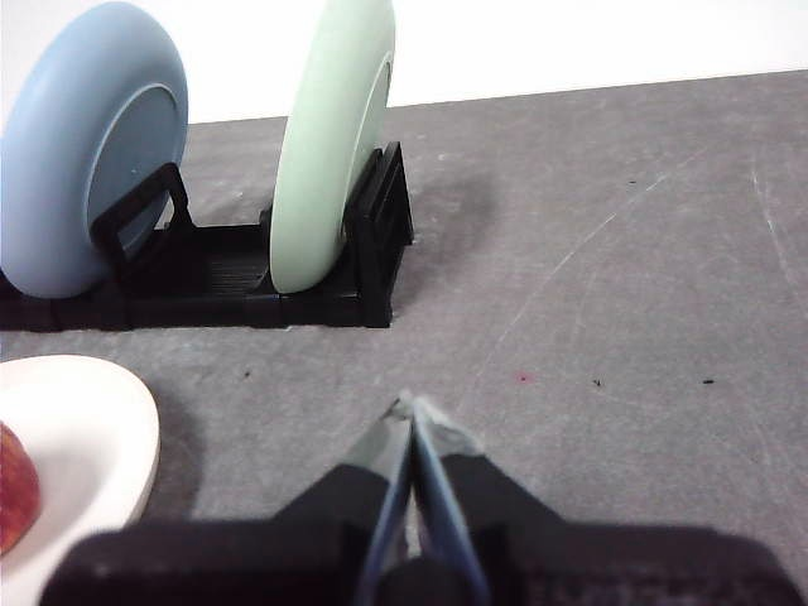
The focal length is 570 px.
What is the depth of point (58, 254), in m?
0.337
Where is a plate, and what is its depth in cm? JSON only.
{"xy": [99, 114], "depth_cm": 31.4}
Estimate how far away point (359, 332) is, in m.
0.354
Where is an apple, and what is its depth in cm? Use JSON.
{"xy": [18, 474], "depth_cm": 24.4}
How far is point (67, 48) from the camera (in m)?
0.292
